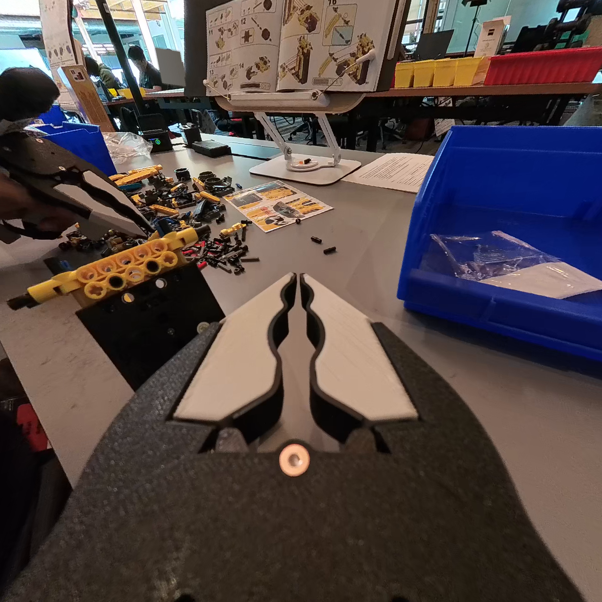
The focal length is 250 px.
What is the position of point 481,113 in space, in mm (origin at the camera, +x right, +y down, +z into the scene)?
(949, -986, 1325)

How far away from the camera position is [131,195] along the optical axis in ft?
1.78

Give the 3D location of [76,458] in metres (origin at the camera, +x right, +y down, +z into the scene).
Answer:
(-0.146, 0.103, 0.165)

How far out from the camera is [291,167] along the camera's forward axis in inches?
22.18

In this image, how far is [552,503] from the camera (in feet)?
0.44

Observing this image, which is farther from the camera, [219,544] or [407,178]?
[407,178]

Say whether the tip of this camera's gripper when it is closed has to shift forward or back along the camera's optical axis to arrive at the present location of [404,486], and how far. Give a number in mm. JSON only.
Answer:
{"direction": "back", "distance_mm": 104}

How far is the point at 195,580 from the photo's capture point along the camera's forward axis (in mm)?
38

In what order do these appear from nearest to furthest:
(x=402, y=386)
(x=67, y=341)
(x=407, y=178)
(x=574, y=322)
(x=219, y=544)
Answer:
(x=219, y=544)
(x=402, y=386)
(x=574, y=322)
(x=67, y=341)
(x=407, y=178)

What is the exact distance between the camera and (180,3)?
15.515ft

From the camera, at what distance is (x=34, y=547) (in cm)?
18.7

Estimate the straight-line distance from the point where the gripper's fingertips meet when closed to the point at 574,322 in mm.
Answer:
178

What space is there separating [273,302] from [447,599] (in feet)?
0.29

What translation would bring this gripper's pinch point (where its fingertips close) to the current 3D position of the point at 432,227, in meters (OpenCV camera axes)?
(0.181, -0.087, 0.194)

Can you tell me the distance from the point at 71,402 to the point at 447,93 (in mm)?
1798

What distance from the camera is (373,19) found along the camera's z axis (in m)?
0.34

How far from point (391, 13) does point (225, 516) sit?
0.51 m

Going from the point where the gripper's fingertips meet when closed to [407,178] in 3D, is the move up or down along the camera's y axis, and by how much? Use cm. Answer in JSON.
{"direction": "up", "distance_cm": 22.2}

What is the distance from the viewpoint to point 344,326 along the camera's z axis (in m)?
0.10

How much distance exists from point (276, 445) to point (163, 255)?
0.434 ft

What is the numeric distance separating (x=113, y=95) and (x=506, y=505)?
5.30 metres

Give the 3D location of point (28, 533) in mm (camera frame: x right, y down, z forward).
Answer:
(-207, 176, 191)

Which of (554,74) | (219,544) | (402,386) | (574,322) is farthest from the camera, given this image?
(554,74)

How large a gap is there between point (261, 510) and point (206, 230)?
372mm

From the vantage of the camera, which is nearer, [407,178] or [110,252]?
[110,252]

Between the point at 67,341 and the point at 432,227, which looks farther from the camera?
the point at 432,227

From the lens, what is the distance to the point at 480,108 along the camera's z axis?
4.323 ft
